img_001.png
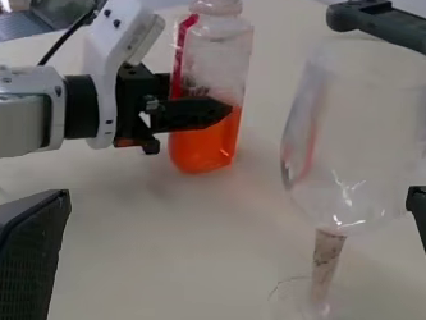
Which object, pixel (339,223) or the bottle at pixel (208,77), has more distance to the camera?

bottle at pixel (208,77)

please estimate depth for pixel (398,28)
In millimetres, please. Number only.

636

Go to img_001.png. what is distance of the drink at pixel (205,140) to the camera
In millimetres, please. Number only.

417

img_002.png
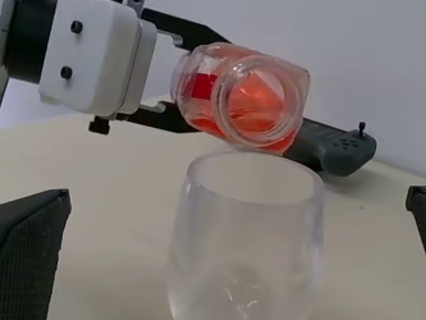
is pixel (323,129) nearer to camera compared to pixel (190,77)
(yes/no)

no

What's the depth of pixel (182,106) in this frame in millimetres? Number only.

263

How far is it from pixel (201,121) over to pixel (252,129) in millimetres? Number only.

29

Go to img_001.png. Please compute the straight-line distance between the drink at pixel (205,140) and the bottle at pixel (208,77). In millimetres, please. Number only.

58

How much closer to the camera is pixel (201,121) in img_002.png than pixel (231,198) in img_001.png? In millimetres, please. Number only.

157

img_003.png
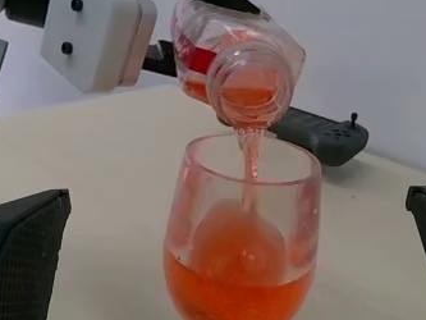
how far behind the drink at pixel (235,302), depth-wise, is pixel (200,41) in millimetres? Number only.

33

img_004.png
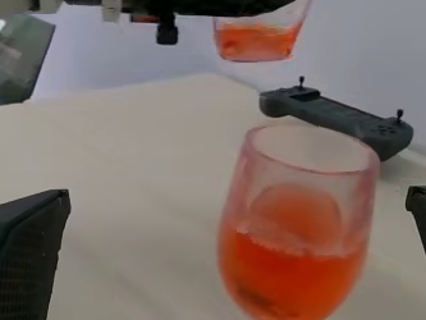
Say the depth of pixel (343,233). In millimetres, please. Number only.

223

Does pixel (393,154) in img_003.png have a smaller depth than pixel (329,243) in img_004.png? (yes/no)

no

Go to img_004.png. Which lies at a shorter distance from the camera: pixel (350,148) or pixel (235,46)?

pixel (350,148)

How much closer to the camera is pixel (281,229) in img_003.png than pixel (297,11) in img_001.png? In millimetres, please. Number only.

637

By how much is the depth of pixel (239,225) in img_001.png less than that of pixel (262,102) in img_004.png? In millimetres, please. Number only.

327

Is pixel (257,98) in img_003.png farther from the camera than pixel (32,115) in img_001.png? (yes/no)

no

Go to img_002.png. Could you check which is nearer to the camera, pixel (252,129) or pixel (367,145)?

pixel (252,129)

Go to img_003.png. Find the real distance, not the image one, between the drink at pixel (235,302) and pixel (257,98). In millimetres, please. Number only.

91

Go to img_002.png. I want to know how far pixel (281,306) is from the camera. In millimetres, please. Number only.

221

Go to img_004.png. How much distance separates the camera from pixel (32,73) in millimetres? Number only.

1000

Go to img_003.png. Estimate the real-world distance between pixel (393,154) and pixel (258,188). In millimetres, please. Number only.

557

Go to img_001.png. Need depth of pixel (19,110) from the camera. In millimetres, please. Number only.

331

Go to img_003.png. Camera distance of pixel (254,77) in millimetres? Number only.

231

